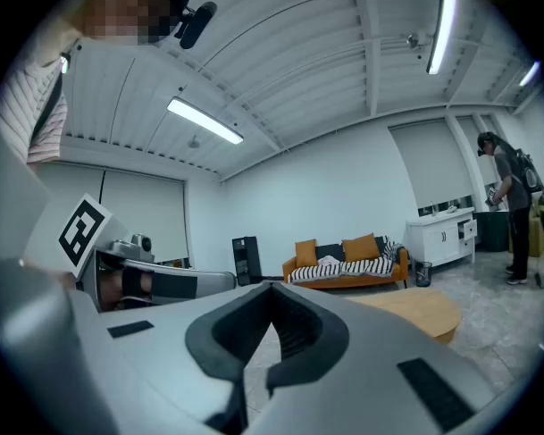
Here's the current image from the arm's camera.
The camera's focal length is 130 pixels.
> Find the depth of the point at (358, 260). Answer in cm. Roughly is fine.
172 cm
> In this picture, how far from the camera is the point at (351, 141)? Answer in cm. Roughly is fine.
206 cm
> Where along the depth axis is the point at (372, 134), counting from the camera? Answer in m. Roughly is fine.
1.88 m
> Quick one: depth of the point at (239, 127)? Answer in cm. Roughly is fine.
203 cm
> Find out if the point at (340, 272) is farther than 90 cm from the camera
Yes
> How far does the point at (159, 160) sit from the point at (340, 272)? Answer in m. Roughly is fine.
3.68 m
